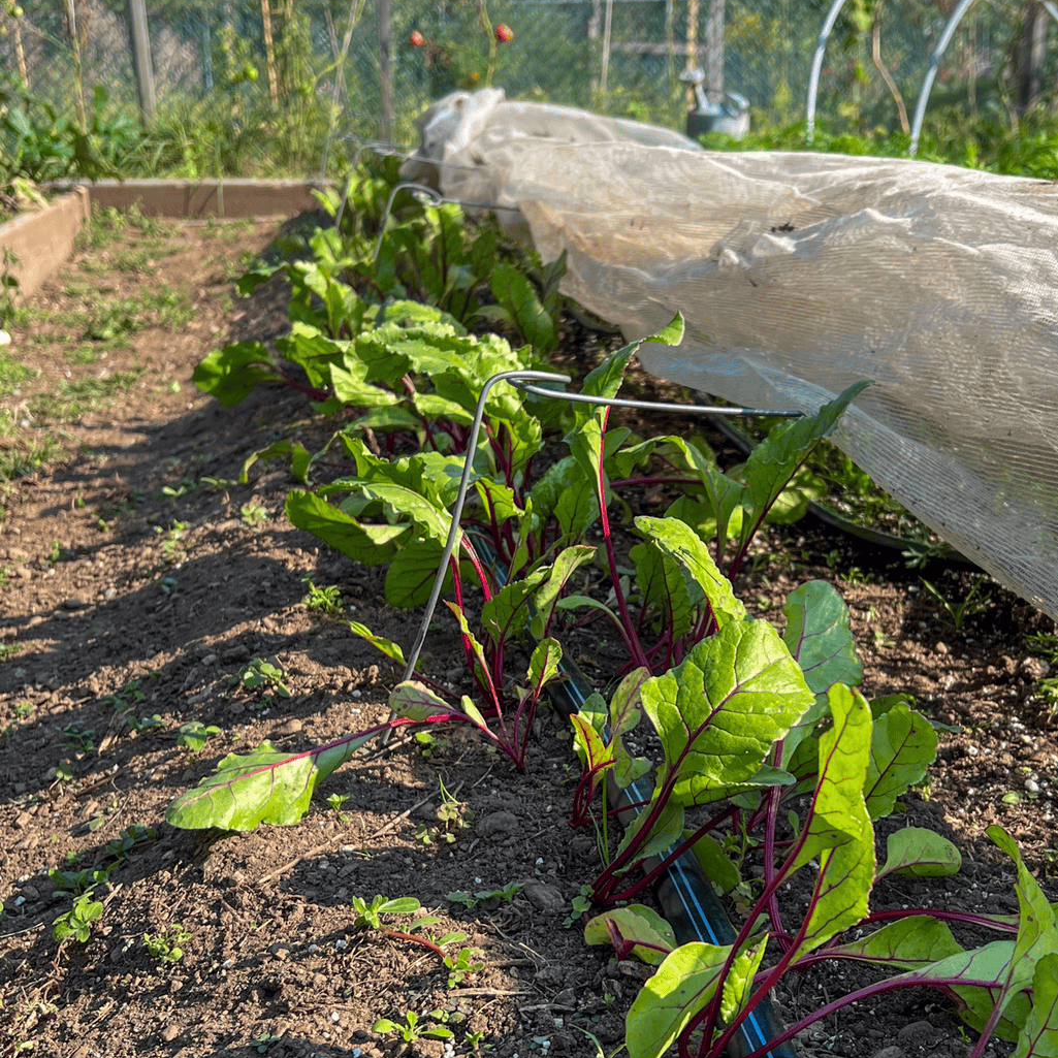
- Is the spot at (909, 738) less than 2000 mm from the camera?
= yep
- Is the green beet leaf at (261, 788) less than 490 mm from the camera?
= nope
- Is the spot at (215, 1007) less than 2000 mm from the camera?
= yep
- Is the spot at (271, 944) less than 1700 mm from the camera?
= yep
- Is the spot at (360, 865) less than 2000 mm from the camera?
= yep
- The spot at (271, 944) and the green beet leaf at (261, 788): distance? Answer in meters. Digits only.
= 0.091
